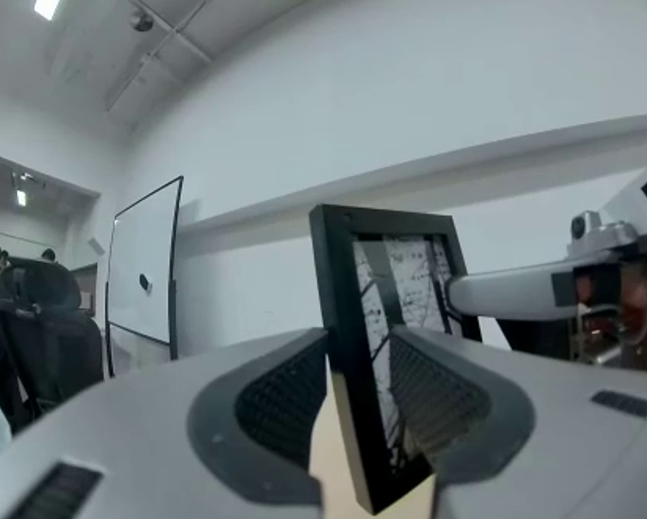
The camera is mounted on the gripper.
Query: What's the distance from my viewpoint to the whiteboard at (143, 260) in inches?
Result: 52.8
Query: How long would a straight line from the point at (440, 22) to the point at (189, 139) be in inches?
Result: 70.0
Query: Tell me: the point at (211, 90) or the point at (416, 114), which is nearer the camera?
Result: point at (416, 114)
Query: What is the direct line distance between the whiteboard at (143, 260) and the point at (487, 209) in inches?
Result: 71.7
